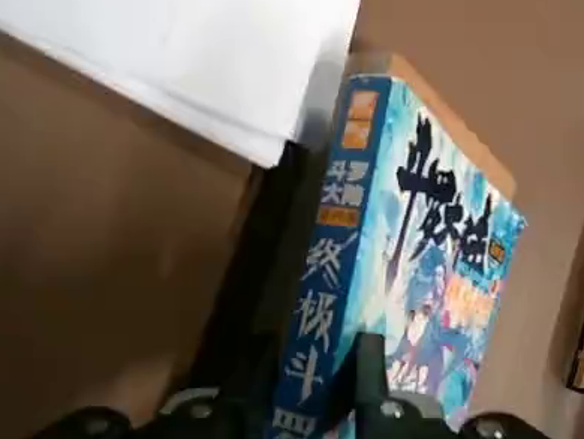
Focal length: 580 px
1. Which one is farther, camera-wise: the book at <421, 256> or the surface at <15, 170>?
That would be the book at <421, 256>.
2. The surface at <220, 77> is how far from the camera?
Around 15.3 cm.
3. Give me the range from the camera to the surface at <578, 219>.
Around 55.6 cm.
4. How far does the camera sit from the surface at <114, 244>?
14.5 cm.
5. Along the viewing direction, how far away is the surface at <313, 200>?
Somewhere near 19.2 cm.
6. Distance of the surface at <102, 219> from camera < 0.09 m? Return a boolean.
false
